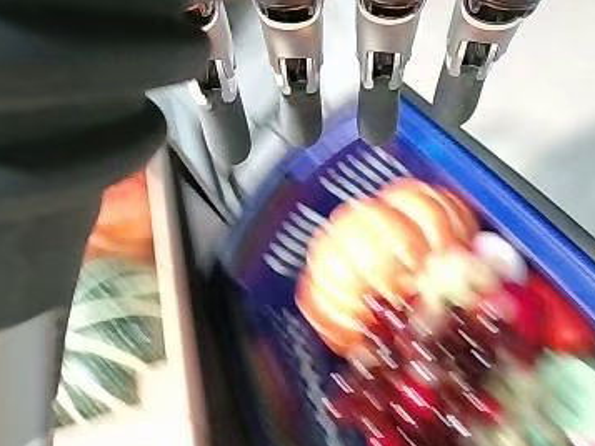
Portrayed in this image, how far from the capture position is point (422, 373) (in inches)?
17.65

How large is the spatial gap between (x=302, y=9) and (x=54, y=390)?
0.323 ft

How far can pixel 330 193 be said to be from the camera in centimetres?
60.9

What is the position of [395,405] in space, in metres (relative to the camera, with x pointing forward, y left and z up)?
(0.449, -0.088, -0.163)

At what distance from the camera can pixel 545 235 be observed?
33.6 cm

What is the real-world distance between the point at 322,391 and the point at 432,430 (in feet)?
0.453

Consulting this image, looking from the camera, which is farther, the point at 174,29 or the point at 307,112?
the point at 307,112

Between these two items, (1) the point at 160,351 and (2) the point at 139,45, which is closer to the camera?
(2) the point at 139,45

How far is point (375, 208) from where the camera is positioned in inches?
20.77

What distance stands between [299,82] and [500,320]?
0.376 meters

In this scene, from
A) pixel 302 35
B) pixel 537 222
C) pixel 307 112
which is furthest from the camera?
pixel 537 222

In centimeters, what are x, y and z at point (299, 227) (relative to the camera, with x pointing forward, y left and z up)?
(62.3, -0.3, -0.7)

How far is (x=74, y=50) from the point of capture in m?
0.050

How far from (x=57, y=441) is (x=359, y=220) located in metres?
0.316

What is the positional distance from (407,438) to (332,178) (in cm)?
29.3

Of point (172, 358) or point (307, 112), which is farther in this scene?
point (172, 358)

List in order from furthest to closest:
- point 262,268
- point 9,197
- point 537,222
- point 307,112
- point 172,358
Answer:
point 262,268
point 172,358
point 537,222
point 307,112
point 9,197

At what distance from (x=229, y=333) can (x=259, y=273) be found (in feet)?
0.345

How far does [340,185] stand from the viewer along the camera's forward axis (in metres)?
0.605

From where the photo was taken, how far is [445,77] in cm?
15.4

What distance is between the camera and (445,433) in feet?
1.397

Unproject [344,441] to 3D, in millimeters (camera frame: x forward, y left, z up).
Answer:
(496, -46, -216)

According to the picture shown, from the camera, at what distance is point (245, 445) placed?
1.428ft
